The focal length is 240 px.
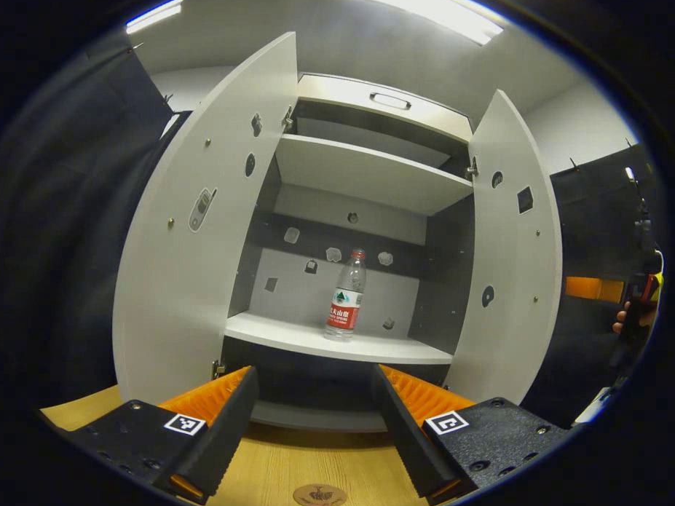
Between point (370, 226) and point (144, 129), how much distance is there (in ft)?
3.624

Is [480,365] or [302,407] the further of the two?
[302,407]

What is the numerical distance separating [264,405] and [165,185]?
19.90 inches

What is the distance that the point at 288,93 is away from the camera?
35.8 centimetres

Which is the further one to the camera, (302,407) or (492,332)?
(302,407)

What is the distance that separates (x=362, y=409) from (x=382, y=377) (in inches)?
19.36

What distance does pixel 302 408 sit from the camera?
1.363 ft

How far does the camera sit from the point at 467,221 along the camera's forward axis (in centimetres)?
50.3

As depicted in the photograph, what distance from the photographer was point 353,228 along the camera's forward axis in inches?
27.04

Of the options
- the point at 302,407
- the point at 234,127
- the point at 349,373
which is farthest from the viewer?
the point at 349,373

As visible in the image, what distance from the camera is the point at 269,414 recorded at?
0.352 metres

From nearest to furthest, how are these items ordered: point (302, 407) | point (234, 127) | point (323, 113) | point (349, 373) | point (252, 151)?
point (234, 127) < point (252, 151) < point (302, 407) < point (323, 113) < point (349, 373)

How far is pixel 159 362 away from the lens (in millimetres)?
153

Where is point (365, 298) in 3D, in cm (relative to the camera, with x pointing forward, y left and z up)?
(66.4, -8.2, -14.9)

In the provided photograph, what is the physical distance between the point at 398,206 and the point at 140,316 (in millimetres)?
696

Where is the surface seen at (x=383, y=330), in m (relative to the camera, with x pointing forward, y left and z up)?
(0.659, -0.142, -0.262)

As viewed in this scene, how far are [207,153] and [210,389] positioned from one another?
225mm

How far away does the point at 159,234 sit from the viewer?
145 mm

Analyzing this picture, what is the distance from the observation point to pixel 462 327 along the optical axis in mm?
421

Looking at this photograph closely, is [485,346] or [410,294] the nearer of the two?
[485,346]

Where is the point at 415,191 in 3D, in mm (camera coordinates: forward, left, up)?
(574, -208, 185)

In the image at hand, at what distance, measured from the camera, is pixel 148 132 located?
0.667 meters

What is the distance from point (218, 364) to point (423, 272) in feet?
1.993
